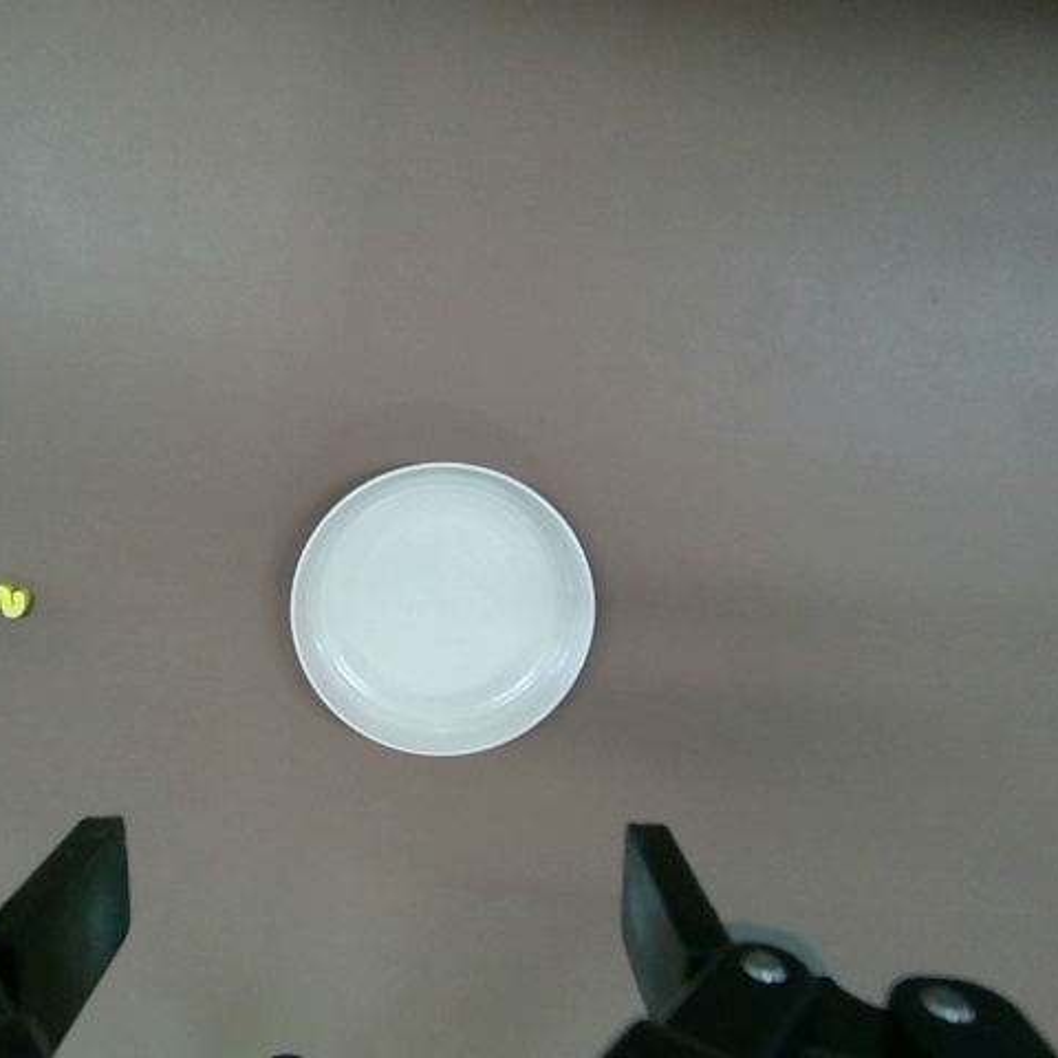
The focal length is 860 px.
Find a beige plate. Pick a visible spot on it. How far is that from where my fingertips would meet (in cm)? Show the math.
Where the fingertips would meet: at (383, 843), depth ≈ 16.4 cm
Beige plate: at (444, 611), depth ≈ 57.5 cm
Forward = object depth − fingertip depth = 57.5 − 16.4 = 41.1 cm
Right of the fingertips ≈ 1.4 cm
Down from the fingertips ≈ -0.7 cm
Straight-line distance = √(forward² + right² + down²) = √(41.1² + 1.4² + (-0.7)²) = 41.1 cm
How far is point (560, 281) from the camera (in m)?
0.542
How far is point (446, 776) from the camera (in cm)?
60.3
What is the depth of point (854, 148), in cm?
53.1
